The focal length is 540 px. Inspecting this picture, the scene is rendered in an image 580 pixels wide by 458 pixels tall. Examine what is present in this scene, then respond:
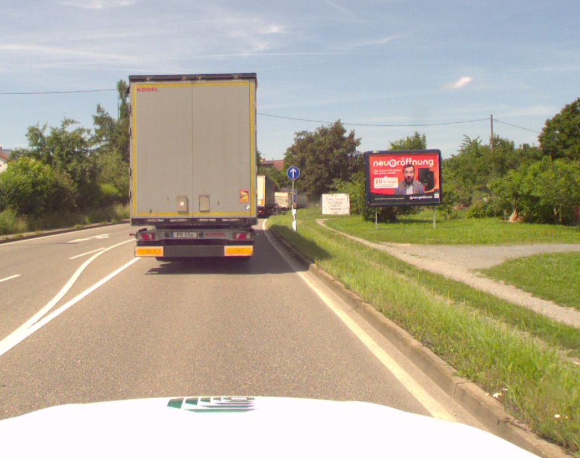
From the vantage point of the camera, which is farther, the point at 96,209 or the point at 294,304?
the point at 96,209

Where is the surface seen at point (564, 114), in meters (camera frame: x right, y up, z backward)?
(32.07, 13.84, -70.38)

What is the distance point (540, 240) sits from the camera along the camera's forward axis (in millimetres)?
24096

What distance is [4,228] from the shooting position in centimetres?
1999

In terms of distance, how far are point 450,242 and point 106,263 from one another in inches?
613

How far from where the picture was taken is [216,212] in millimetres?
10541

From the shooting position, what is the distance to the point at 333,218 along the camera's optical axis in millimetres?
40356

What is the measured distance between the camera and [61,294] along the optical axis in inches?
325

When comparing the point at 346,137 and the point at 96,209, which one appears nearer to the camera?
the point at 96,209

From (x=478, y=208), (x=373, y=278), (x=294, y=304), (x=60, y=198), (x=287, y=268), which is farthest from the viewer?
(x=478, y=208)

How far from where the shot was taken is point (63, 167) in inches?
1164

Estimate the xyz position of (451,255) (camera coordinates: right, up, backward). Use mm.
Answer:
(5043, -782, -18803)

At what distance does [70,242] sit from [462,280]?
12.9m

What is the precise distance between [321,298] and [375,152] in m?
21.1

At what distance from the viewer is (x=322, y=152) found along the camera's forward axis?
168 feet

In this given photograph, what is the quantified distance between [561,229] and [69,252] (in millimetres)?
22569

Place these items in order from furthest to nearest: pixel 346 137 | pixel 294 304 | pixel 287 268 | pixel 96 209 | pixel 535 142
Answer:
1. pixel 535 142
2. pixel 346 137
3. pixel 96 209
4. pixel 287 268
5. pixel 294 304

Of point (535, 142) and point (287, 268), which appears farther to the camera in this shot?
point (535, 142)

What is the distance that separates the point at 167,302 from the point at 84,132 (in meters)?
26.4

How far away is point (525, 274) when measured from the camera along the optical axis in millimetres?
12583

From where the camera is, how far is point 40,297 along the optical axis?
26.2 feet

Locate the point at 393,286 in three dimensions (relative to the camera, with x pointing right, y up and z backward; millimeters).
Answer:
(1366, -780, -8061)

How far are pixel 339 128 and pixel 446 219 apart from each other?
1759cm
